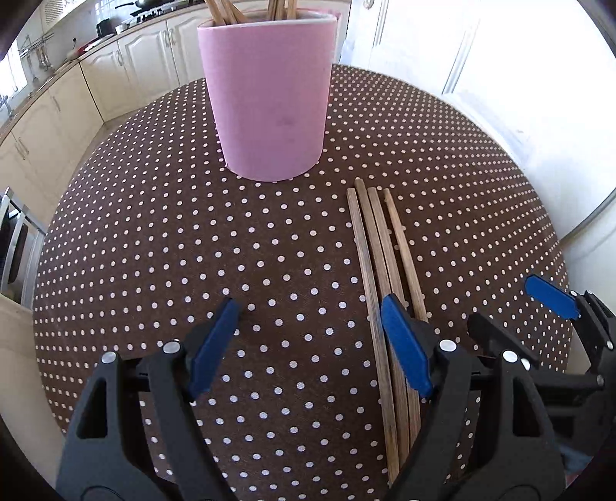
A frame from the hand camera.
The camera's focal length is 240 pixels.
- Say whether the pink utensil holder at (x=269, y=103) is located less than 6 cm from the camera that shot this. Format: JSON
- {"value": false}
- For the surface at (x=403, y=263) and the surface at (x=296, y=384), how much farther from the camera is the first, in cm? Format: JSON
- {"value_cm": 3.3}
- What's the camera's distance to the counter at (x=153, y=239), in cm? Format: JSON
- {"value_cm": 12.8}
